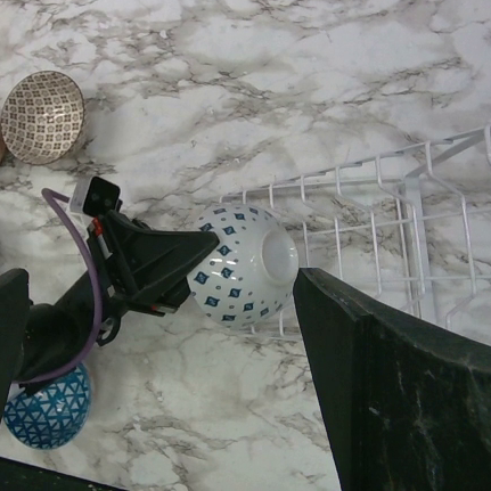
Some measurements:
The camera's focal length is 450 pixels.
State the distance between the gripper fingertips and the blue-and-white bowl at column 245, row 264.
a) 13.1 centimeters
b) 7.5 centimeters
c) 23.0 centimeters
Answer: c) 23.0 centimeters
